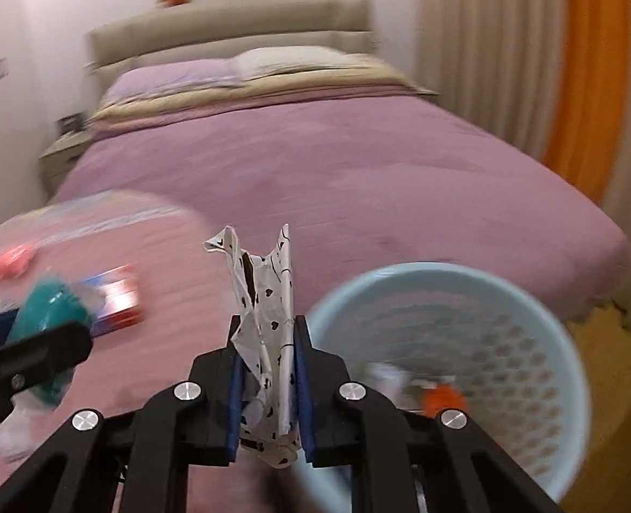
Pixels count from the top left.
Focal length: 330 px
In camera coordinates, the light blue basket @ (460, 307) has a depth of 34.4 cm.
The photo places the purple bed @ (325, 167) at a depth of 90.1 cm.
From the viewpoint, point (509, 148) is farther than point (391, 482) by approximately 104.2 cm.
